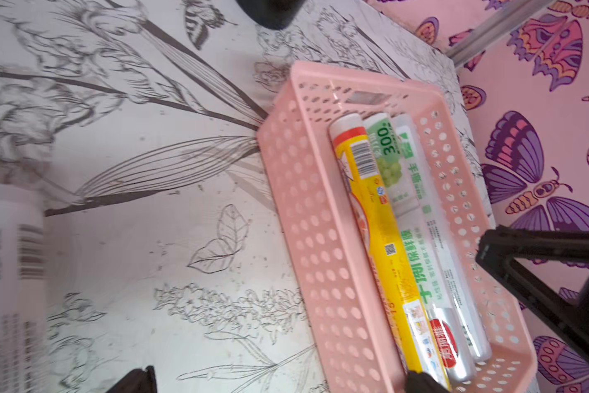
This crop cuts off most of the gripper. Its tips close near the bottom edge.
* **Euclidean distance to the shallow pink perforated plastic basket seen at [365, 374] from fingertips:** 14.3 centimetres
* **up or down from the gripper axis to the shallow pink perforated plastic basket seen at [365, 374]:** down
